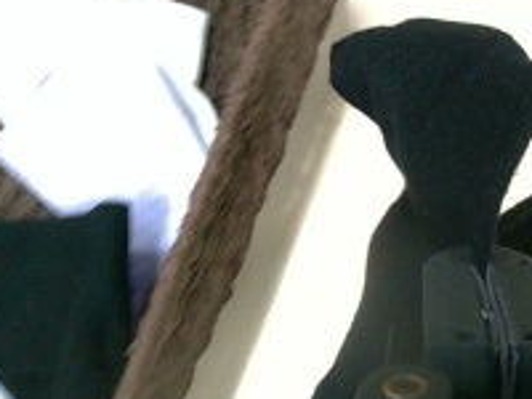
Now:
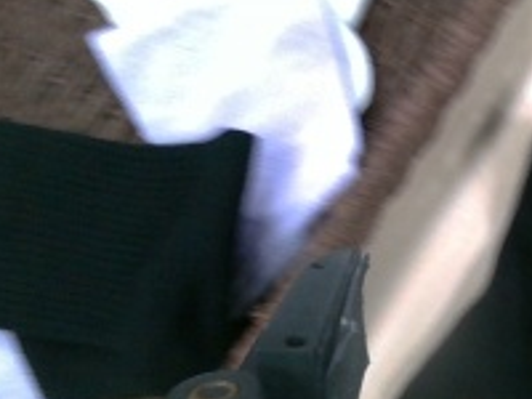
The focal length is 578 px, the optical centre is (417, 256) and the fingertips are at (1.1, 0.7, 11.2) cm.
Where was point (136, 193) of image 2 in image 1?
[49, 258]
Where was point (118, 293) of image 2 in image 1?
[57, 332]
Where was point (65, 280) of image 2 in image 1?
[17, 330]
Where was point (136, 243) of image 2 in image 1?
[60, 294]
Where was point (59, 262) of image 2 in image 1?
[8, 317]
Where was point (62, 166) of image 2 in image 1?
out of view
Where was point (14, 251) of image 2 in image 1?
out of view
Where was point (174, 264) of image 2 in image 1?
[84, 310]
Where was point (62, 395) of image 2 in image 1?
out of view
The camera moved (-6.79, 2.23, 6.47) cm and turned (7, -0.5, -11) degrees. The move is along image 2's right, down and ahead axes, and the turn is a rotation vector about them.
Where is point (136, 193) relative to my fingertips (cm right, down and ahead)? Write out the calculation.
In image 1: (49, 258)
Lens distortion: small
Corrected for the turn = (49, 258) rotated by (-7, 0.5, 11) degrees = (55, 259)
Disparity in x = 55 - 136 = -81 px
Pixels from centre = 55 - 417 = -362 px
Depth = (focal length × move right - pixels from centre × move ahead) / disparity = (578 × (-6.79) - (-362) × 6.47) / (-81) = (-3924.62 - (-2342.14)) / (-81) = -1582.48 / (-81) = 19.5 cm
Right of the camera = (x - centre x) × depth / focal length = (136 - 417) × 19.5 / 578 = -9.5 cm
Down from the camera = (y - centre y) × depth / focal length = (193 - 256) × 19.5 / 578 = -2.1 cm
From the fingertips = (right, down, depth) - fingertips = (-9.5, -2.1, 19.5) - (1.1, 0.7, 11.2) = (-10.6, -2.8, 8.3) cm
Is that point where the fingertips would close? no
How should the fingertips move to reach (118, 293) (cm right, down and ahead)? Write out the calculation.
In image 1: (57, 332)
Lens distortion: small
Corrected for the turn = (57, 332) rotated by (-7, 0.5, 11) degrees = (43, 333)
Disparity in x = 43 - 118 = -75 px
Pixels from centre = 43 - 417 = -374 px
Depth = (focal length × move right - pixels from centre × move ahead) / disparity = (578 × (-6.79) - (-374) × 6.47) / (-75) = (-3924.62 - (-2419.78)) / (-75) = -1504.84 / (-75) = 20.1 cm
Right of the camera = (x - centre x) × depth / focal length = (118 - 417) × 20.1 / 578 = -10.4 cm
Down from the camera = (y - centre y) × depth / focal length = (293 - 256) × 20.1 / 578 = 1.3 cm
From the fingertips = (right, down, depth) - fingertips = (-10.4, 1.3, 20.1) - (1.1, 0.7, 11.2) = (-11.5, 0.6, 8.9) cm
Is that point where the fingertips would close? no
